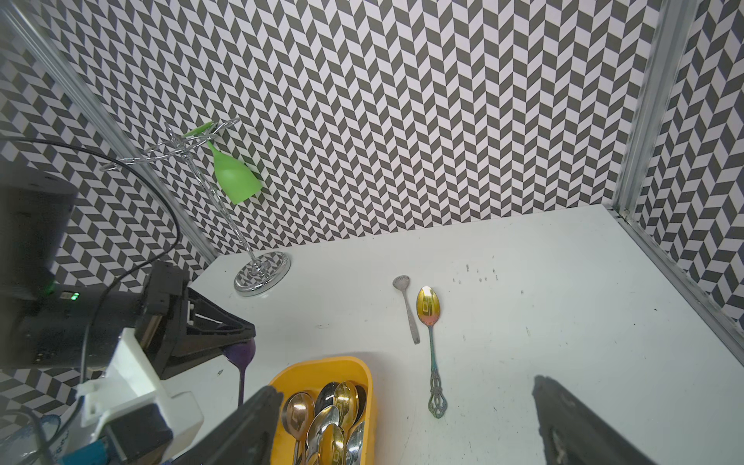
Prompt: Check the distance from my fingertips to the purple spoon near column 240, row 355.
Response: Approx. 28 centimeters.

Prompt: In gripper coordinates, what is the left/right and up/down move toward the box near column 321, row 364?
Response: 10 centimeters left, then 23 centimeters down.

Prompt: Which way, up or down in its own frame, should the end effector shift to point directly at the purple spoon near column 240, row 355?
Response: Down.

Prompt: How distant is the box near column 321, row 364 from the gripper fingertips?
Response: Approx. 32 centimeters.

